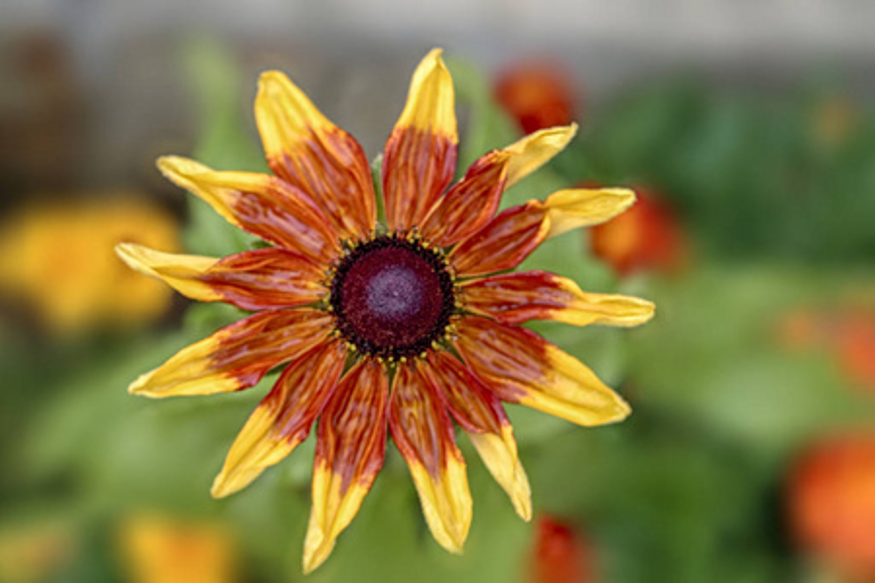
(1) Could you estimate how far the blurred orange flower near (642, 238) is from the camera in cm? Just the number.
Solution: 33.8
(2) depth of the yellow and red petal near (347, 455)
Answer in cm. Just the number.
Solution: 20.9
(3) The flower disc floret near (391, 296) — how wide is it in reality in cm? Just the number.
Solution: 1.9
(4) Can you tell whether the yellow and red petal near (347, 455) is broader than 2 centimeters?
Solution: Nope.
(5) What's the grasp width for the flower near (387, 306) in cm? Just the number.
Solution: 7.7
